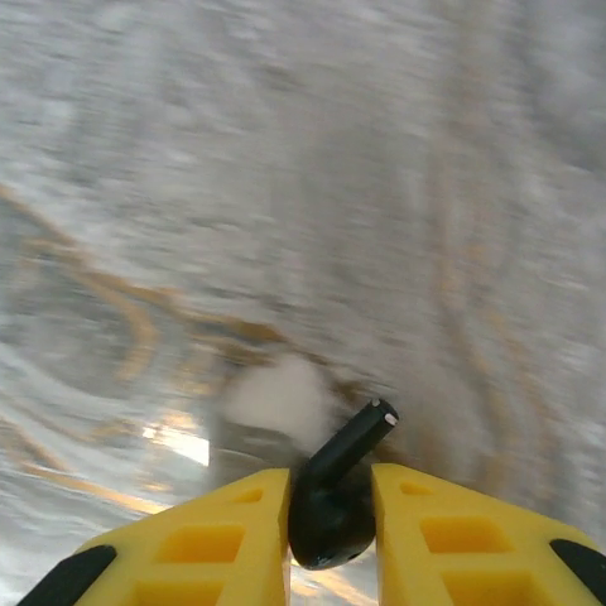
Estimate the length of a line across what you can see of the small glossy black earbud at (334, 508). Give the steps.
Actual size ≈ 2.8 cm
Edge pixels: (322, 568), (353, 418)
Size in the image = √((353 − 322)² + (568 − 418)²) = 153 px
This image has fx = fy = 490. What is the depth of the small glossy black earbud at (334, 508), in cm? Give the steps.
Depth = focal length × actual size / size in the image = 490 × 2.8 / 153 = 9.0 cm
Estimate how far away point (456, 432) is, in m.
0.09
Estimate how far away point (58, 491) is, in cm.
9.8
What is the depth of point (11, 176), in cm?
8.6
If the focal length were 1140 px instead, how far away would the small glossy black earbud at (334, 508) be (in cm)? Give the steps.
Depth = focal length × actual size / size in the image = 1140 × 2.8 / 153 = 20.9 cm
